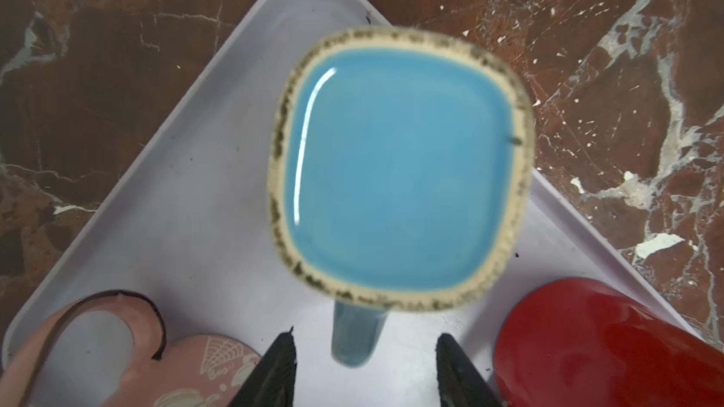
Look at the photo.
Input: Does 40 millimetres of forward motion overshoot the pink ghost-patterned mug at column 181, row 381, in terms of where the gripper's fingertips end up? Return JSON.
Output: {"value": true}
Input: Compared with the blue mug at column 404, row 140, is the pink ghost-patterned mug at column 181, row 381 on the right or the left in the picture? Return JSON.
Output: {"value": "left"}
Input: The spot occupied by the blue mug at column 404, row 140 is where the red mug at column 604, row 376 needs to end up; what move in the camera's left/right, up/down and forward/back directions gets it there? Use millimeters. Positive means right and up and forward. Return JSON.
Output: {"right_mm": -83, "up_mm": 76, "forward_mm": -54}
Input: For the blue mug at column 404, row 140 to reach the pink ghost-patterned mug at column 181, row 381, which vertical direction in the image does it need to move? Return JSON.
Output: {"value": "down"}
